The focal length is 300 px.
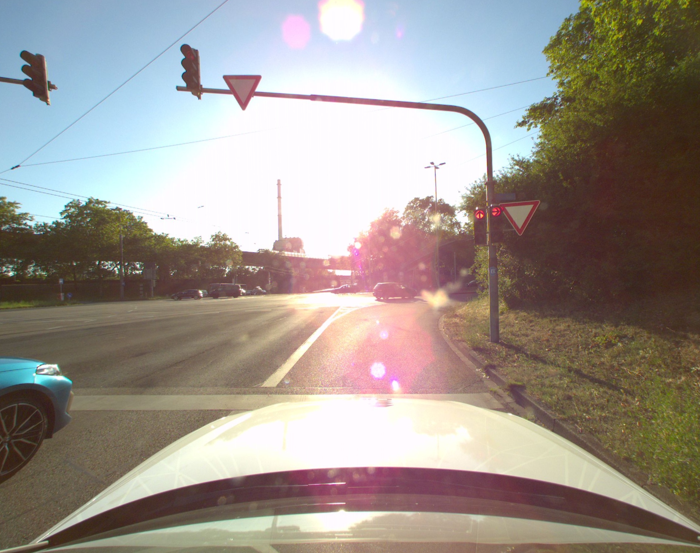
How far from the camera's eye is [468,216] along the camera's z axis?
1220cm

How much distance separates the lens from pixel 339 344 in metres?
7.53

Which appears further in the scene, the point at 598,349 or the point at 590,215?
the point at 590,215

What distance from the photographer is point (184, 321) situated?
13.9 m

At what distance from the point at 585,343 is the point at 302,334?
7.02 meters

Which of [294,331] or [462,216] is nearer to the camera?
[294,331]

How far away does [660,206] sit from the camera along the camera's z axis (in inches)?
248

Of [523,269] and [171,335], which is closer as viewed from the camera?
[523,269]

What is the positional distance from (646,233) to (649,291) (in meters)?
1.27

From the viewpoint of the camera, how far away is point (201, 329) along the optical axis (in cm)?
1087

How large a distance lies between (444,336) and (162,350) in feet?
23.7

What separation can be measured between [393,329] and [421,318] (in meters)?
3.31

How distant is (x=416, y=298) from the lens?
2691cm

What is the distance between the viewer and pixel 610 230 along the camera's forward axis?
277 inches

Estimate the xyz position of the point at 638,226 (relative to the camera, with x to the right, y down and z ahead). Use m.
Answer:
(6.63, -1.12, 6.73)

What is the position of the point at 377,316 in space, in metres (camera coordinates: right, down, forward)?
(1.29, 1.80, 13.70)

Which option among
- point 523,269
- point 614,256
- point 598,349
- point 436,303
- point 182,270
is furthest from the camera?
point 182,270

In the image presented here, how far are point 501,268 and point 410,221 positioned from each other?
68926mm

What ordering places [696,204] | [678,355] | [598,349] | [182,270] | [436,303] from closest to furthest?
[678,355] < [598,349] < [696,204] < [436,303] < [182,270]

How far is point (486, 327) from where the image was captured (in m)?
7.66

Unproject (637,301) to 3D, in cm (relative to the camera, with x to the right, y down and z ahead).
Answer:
(605, 53, 613)

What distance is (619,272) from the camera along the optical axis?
6.70 metres

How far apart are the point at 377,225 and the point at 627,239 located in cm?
7281
